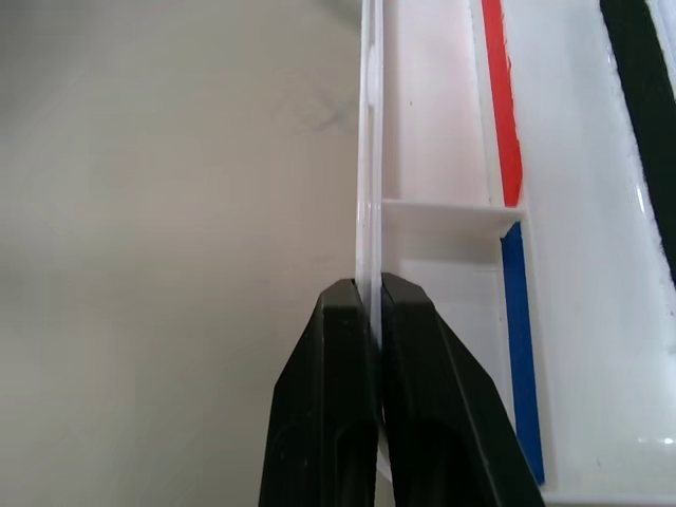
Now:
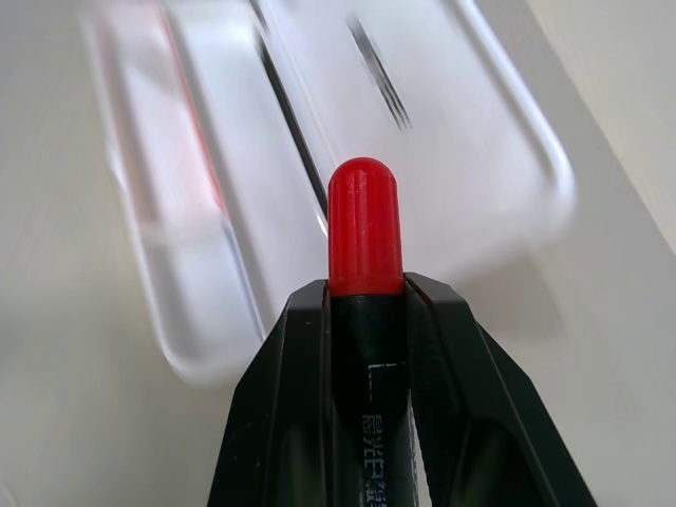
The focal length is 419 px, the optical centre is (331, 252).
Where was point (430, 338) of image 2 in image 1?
on the gripper
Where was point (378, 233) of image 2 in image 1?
moved
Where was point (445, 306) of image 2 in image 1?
on the gripper
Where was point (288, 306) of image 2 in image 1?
on the gripper
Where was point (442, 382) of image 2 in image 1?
on the gripper
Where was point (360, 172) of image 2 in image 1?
moved
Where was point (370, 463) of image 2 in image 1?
moved
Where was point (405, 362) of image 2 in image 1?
on the gripper
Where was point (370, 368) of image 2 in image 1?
moved
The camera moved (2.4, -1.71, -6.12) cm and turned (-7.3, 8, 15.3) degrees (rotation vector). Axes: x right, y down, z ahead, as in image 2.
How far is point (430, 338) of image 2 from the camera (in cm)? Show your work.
In image 1: it moves with the camera, so can't triangulate
Estimated depth ≈ 7.3 cm
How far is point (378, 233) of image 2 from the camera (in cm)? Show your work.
In image 1: it moved, so can't triangulate
Estimated depth ≈ 9.3 cm
